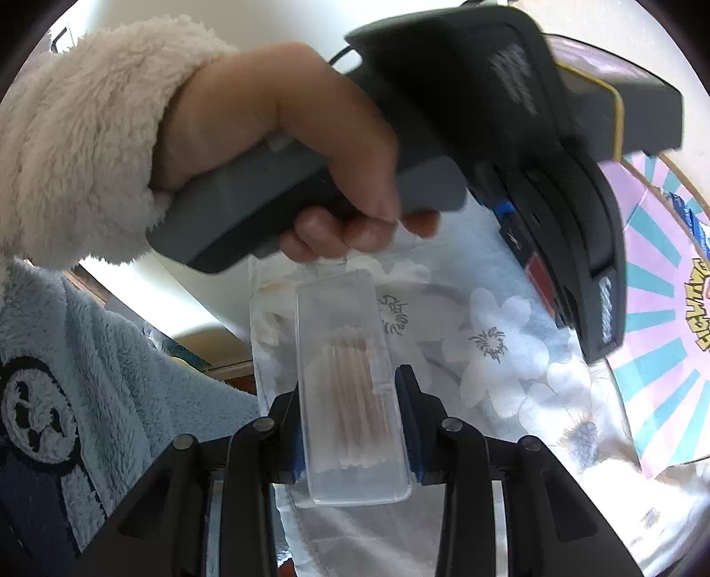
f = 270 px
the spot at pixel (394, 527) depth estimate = 9.9 cm
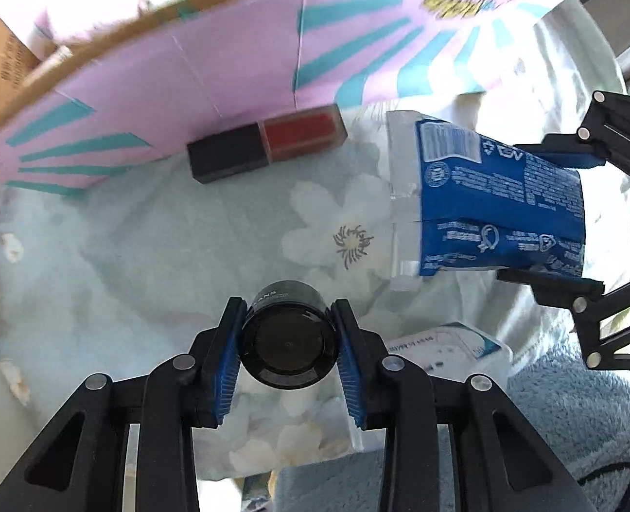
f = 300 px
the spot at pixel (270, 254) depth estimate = 16.6 cm
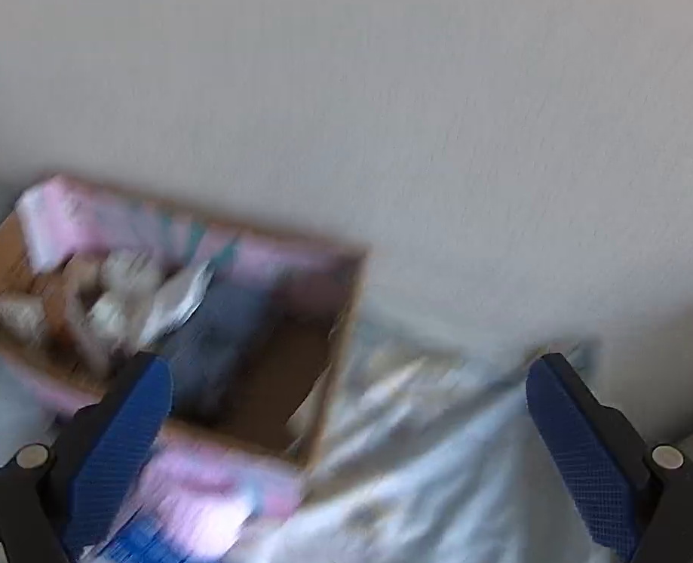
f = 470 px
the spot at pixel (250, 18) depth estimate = 24.4 cm
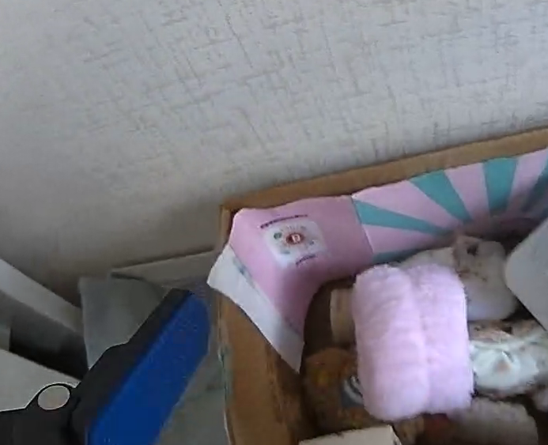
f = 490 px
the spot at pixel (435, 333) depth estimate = 21.1 cm
